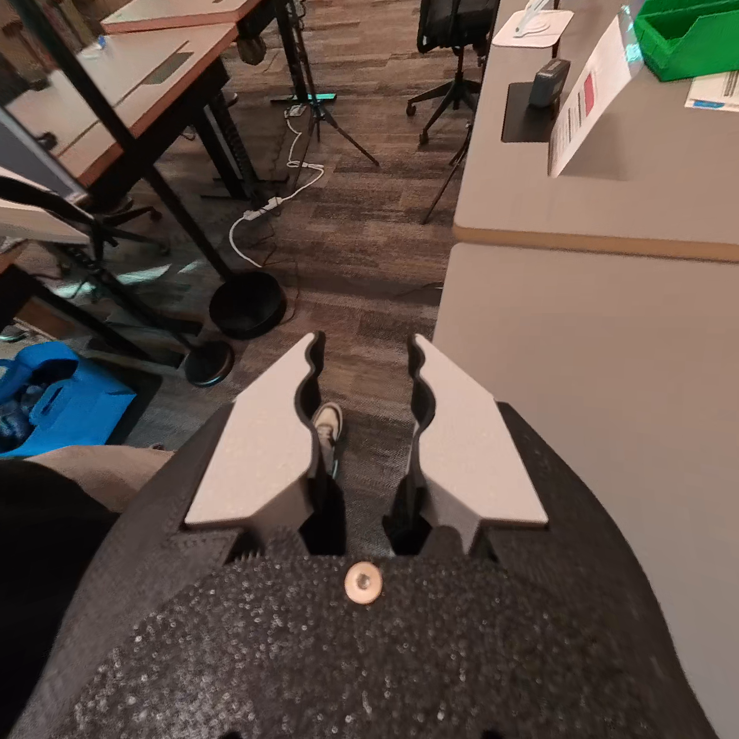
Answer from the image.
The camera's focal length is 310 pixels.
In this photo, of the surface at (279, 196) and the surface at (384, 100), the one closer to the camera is the surface at (279, 196).
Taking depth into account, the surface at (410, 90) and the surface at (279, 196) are 1.44 m apart.
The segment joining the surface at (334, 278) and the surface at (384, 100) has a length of 1.80 m.
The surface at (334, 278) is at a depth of 1.63 m.
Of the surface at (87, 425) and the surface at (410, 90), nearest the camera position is the surface at (87, 425).
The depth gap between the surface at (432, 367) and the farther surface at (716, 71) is 0.56 m.
